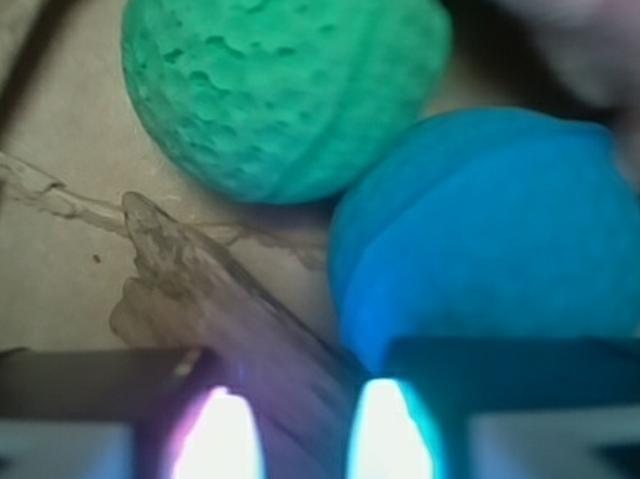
does the surface at [192, 111] sit closer to the lens than the surface at [479, 32] does
(A) No (B) Yes
Answer: B
Taking the surface at [281, 185] as the closer one, how much farther is the surface at [313, 315]?
Answer: 2.1 centimetres.
Q: distance between the surface at [281, 185] and the surface at [313, 315]?
(A) 2.8 centimetres (B) 1.1 centimetres (C) 4.6 centimetres (D) 1.7 centimetres
Answer: A
What's the range from the camera to the surface at [219, 293]?
(A) 3.9 centimetres (B) 18.2 centimetres (C) 8.4 centimetres
Answer: C
Is the surface at [121, 229] more distant from the camera than 21 centimetres?
(A) No (B) Yes
Answer: A
The surface at [121, 229] to the surface at [479, 32], how far?
(A) 11.1 centimetres (B) 6.6 centimetres
Answer: B
